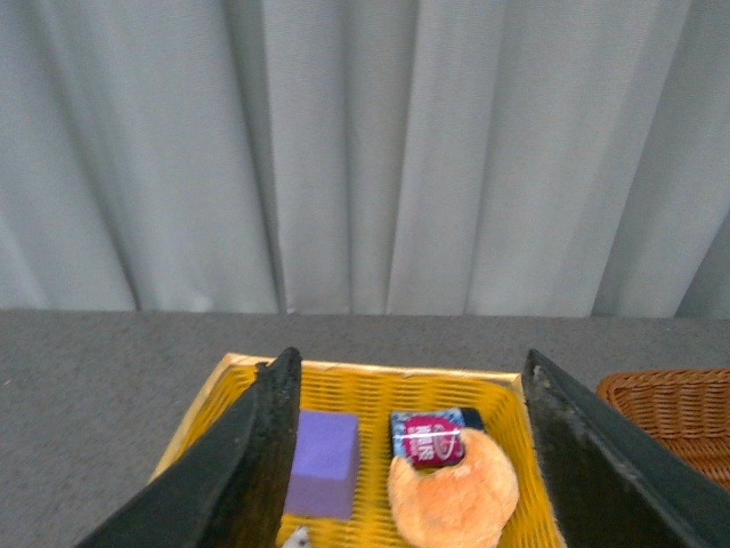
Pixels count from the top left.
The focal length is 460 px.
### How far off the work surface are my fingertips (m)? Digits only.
0.293

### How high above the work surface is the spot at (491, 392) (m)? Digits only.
0.051

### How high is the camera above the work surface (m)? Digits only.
0.367

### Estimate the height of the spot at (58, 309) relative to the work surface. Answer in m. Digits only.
0.000

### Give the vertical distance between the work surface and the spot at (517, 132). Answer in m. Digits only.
0.227

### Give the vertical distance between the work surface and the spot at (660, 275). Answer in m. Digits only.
0.057

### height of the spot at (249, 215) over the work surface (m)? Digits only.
0.137

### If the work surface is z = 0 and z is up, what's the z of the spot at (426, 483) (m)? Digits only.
0.056

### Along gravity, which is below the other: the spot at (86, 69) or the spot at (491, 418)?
spot at (491, 418)

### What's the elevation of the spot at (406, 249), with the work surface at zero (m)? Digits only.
0.103

